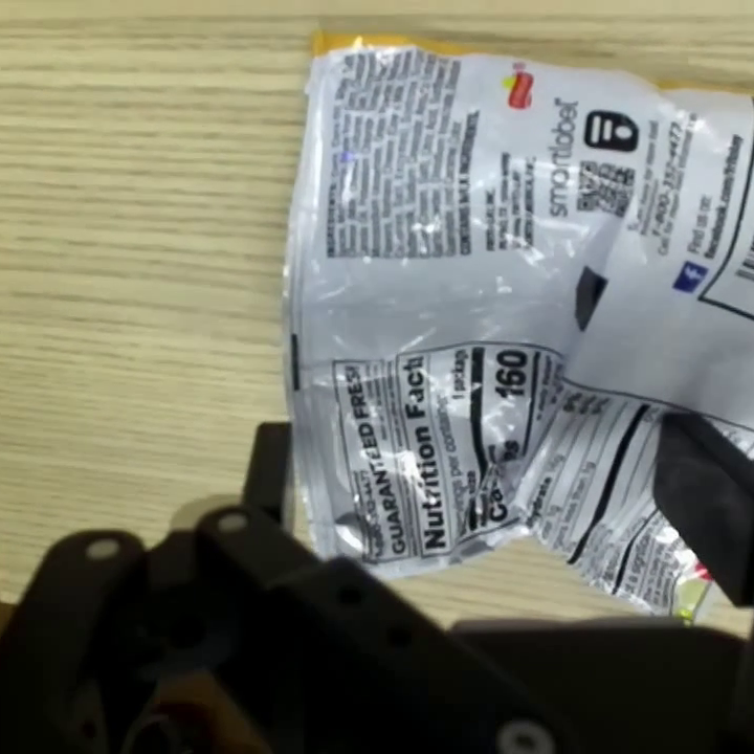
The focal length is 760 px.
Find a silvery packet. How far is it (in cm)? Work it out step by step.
Position in the image: (453, 300)
Edge pixels: (565, 557), (639, 80)
Size in pixels = √((639 − 565)² + (557 − 80)²) = 483 px
Physical size ≈ 9.8 cm
Depth = focal length × physical size ÷ size in pixels = 760 × 9.8 ÷ 483 = 15.4 cm
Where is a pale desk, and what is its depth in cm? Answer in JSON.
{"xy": [108, 262], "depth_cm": 19.7}
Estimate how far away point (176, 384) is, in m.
0.205
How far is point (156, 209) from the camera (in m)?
0.190
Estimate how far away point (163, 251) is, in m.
0.193
